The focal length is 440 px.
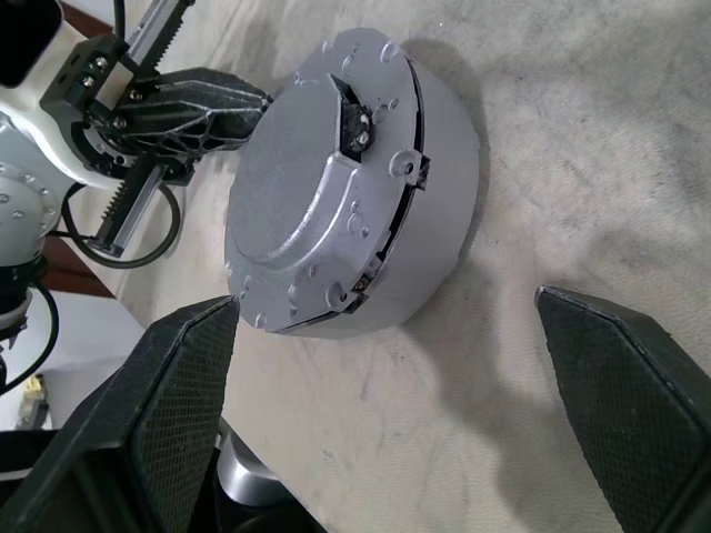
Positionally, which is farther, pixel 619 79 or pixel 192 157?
pixel 192 157

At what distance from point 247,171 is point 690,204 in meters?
0.123

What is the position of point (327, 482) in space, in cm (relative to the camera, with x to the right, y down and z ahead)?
(-0.8, 7.9, 15.9)

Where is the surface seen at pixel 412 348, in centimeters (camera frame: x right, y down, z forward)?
(2.0, 2.6, 13.9)

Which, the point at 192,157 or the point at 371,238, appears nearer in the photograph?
the point at 371,238

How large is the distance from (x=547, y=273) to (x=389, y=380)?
0.061 meters

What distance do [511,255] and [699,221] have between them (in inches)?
1.62

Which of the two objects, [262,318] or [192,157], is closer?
[262,318]

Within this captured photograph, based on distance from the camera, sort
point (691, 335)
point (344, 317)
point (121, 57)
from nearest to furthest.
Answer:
point (691, 335), point (344, 317), point (121, 57)

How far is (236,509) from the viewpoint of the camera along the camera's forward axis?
1.111 ft

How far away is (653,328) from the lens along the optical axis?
7.2 cm

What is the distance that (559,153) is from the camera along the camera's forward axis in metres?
0.113

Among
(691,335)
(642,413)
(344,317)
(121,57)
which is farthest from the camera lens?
(121,57)

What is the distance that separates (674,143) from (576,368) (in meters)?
0.055

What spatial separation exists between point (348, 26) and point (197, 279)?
160 mm

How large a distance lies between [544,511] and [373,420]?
0.059 metres

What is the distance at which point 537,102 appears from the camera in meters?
0.119

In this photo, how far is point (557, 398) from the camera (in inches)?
4.08

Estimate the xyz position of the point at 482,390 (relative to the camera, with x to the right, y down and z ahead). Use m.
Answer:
(0.036, 0.034, 0.119)

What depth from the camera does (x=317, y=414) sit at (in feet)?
0.554

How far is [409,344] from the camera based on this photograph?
14.0cm

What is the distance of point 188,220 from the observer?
282mm

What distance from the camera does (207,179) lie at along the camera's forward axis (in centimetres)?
27.1
